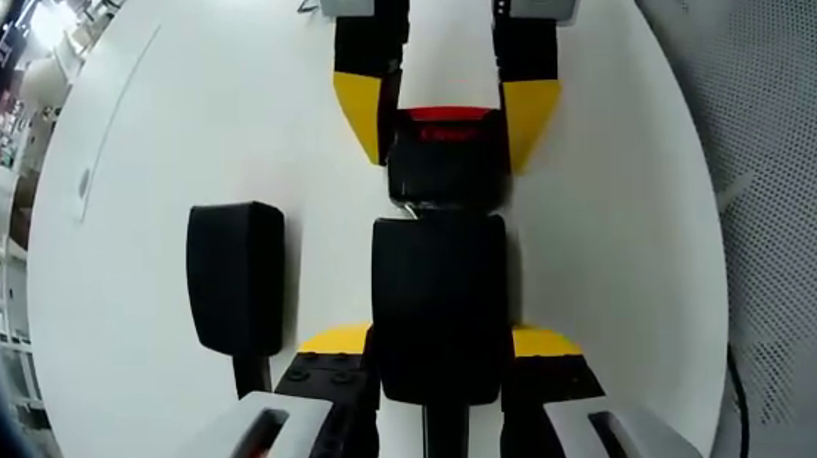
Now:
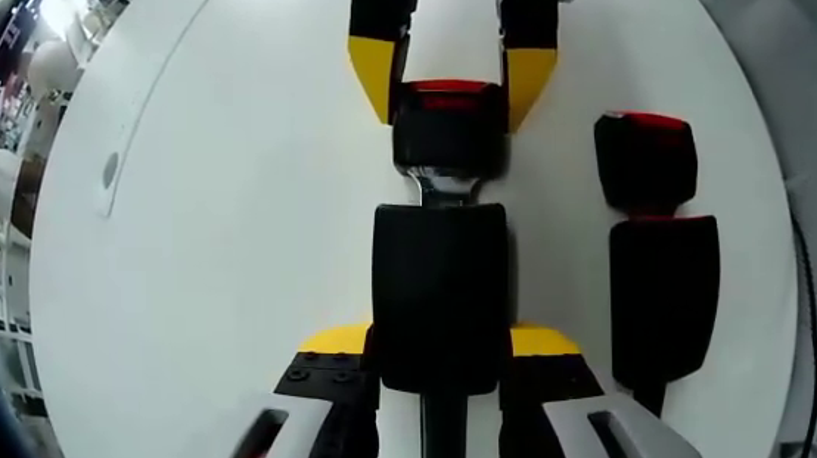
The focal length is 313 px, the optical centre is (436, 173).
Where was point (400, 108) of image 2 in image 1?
moved
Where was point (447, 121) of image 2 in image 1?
moved
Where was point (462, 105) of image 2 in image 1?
moved
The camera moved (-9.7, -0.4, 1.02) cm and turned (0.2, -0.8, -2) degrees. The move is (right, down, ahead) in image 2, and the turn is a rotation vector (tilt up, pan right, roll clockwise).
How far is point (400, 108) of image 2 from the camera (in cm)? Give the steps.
In image 1: it moved, so can't triangulate
Estimated depth ≈ 13.9 cm
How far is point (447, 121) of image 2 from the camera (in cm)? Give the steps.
In image 1: it moved, so can't triangulate
Estimated depth ≈ 13.0 cm
